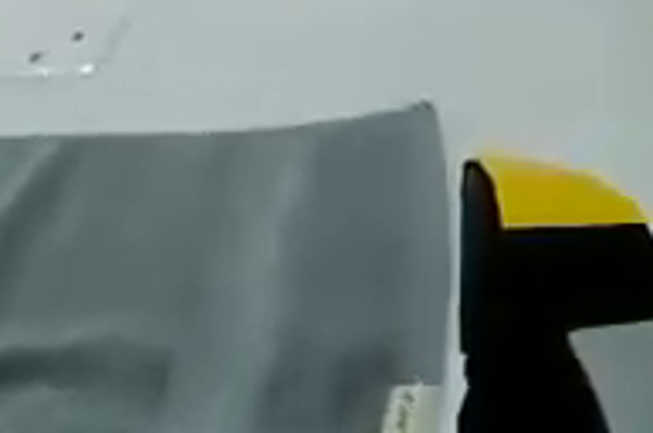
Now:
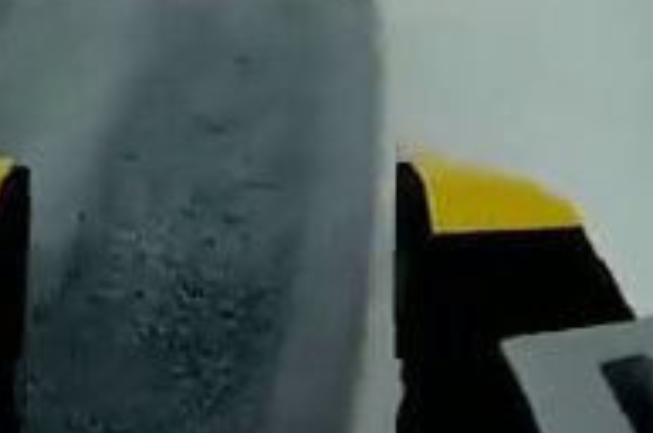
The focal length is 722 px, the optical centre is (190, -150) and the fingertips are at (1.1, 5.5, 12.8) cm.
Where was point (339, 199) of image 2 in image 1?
[427, 262]
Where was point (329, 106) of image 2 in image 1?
[419, 195]
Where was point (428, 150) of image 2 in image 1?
[493, 151]
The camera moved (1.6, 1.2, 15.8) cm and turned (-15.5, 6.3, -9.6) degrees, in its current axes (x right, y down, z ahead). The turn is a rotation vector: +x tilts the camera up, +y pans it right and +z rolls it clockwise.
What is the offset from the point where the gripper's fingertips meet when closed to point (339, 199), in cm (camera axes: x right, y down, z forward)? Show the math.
Same point in image 1: (427, 262)
Lens distortion: too large to triangulate
Depth: about 13.2 cm
Right of the camera: about 3.0 cm
Down from the camera: about 7.1 cm
Offset = (right, down, depth) - fingertips = (3.0, 7.1, 13.2) - (1.1, 5.5, 12.8) = (1.9, 1.6, 0.4) cm
If I closed now, would that point be between the fingertips? maybe
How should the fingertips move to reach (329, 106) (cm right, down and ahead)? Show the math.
Same point in image 1: (419, 195)
Lens distortion: too large to triangulate
Depth: about 15.1 cm
Right of the camera: about 3.1 cm
Down from the camera: about 5.7 cm
Offset = (right, down, depth) - fingertips = (3.1, 5.7, 15.1) - (1.1, 5.5, 12.8) = (2.0, 0.2, 2.3) cm
If I closed now, would that point be between the fingertips? no
